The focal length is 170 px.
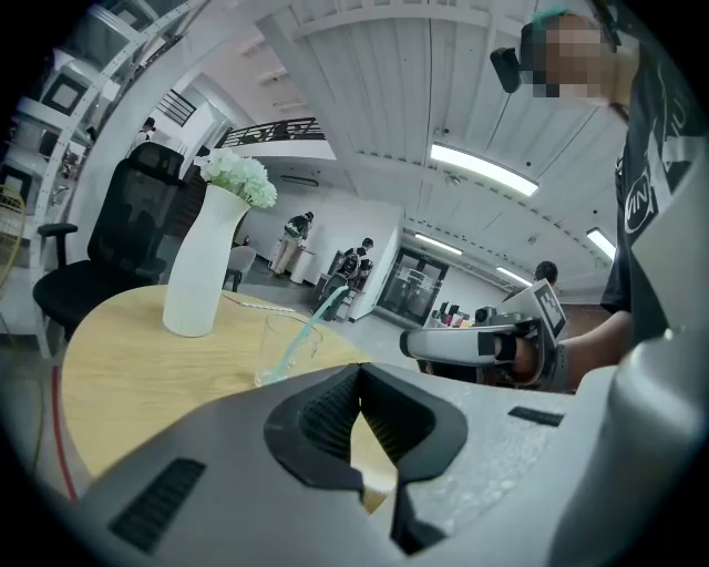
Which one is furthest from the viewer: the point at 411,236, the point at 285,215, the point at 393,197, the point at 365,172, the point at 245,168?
the point at 411,236

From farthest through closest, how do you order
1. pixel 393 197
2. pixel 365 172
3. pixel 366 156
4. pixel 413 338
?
pixel 393 197, pixel 365 172, pixel 366 156, pixel 413 338

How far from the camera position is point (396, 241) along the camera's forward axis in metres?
4.206

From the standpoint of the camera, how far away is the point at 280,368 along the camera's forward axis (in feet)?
0.640

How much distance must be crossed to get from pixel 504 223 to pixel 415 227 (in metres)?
2.210

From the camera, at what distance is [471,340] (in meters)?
0.118

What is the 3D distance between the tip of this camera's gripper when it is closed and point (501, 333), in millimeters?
120

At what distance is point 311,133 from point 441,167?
2824mm

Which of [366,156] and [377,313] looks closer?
[366,156]

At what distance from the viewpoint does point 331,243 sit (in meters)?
3.678

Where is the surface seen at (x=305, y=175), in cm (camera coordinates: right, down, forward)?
(-128.5, -268.1, 368.5)

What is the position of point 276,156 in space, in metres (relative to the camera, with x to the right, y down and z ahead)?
(-1.731, -2.723, 2.917)

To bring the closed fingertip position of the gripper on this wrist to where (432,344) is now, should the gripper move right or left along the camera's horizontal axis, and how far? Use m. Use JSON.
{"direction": "right", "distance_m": 0.053}

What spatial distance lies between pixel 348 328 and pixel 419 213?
2955 millimetres

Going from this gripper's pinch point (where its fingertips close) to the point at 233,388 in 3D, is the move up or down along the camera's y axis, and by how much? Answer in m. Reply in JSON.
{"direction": "down", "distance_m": 0.084}

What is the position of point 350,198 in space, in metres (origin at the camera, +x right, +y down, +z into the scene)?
(-0.140, -1.968, 3.695)

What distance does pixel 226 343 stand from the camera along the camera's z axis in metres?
0.239

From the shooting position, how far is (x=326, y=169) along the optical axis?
10.584 feet

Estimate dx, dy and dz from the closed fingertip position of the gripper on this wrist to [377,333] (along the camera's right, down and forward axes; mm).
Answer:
(429, 1043, 3337)

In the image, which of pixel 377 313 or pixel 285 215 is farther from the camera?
pixel 377 313

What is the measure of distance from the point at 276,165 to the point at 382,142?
3.038m

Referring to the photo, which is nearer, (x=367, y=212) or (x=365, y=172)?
(x=365, y=172)

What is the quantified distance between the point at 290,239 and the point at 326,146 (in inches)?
75.94

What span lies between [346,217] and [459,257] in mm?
3428

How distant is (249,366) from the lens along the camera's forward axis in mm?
223

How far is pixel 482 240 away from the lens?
3.257m

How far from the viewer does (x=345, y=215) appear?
144.89 inches
